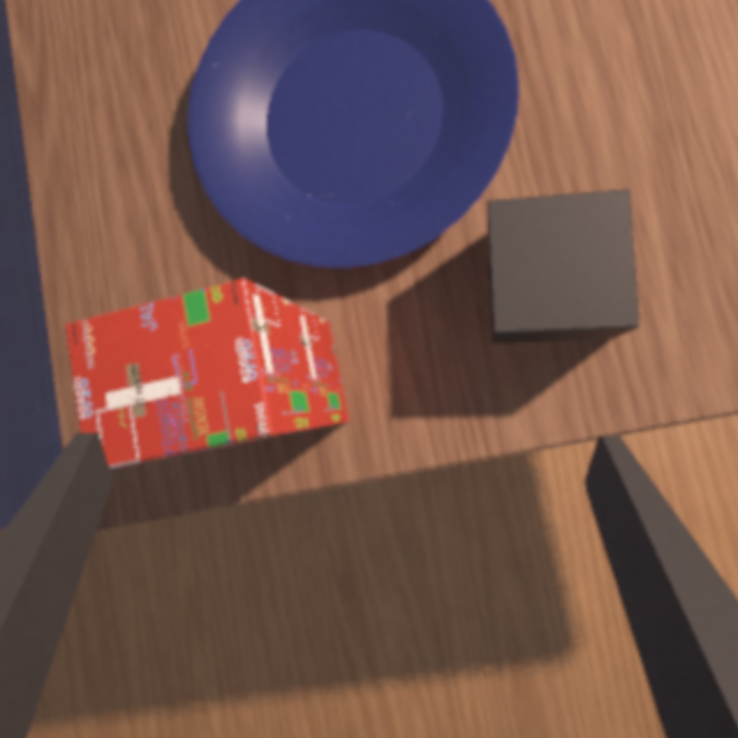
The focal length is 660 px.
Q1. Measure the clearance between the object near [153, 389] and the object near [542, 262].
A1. 7.4 centimeters

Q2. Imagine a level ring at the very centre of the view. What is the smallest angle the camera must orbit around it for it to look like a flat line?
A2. 80 degrees

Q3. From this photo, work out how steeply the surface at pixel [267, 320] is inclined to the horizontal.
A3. 90 degrees

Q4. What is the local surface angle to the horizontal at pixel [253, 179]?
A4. 28 degrees

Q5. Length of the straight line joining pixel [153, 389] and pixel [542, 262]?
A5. 15.3 centimeters

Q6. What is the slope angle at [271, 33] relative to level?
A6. 28 degrees

